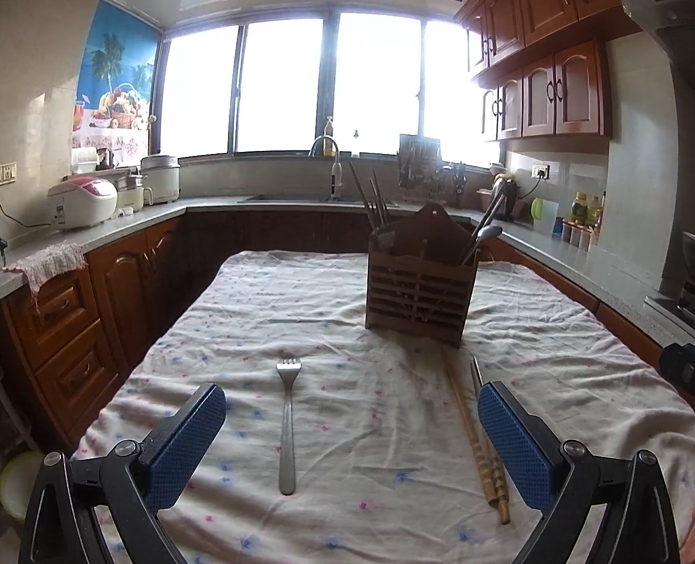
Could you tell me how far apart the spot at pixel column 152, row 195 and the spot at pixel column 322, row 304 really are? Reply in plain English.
Approximately 147.1 centimeters.
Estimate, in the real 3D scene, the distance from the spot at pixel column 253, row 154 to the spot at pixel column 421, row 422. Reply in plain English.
That's roughly 212.0 centimeters.
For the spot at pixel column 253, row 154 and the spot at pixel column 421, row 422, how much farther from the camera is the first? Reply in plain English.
Something like 169.9 centimeters.
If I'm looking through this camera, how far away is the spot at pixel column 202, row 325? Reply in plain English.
Depth: 42.0 centimeters.
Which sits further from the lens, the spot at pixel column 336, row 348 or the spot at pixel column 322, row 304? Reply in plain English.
Probably the spot at pixel column 322, row 304.
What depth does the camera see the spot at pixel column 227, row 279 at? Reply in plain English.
I'd estimate 60.3 centimeters.
